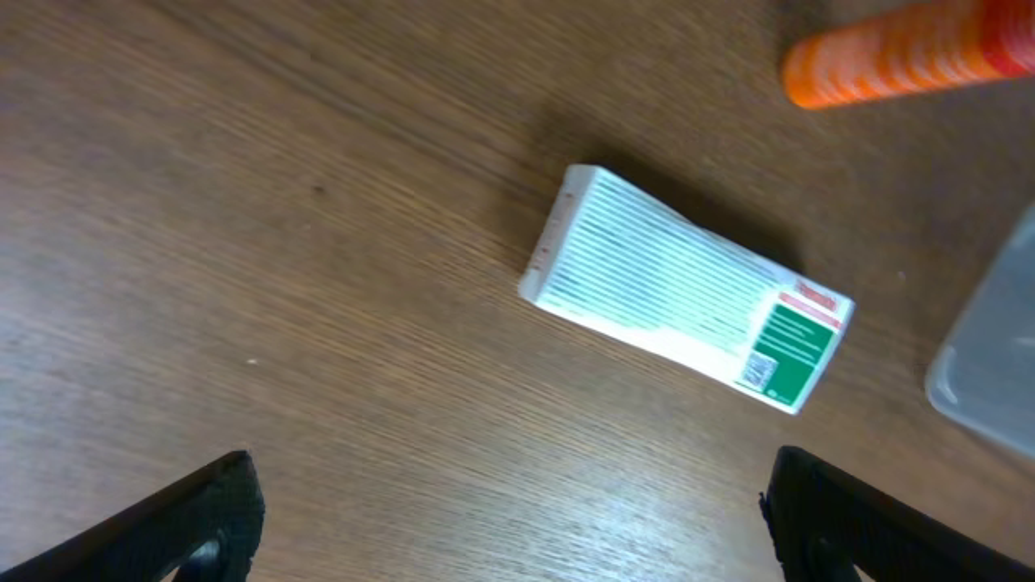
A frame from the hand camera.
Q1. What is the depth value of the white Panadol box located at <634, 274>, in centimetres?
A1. Approx. 18 centimetres.

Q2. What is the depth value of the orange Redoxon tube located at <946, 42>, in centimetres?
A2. Approx. 14 centimetres.

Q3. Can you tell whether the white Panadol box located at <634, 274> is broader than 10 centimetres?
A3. No.

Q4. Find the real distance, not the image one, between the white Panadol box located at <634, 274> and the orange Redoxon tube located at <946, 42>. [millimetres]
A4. Approx. 107 millimetres.

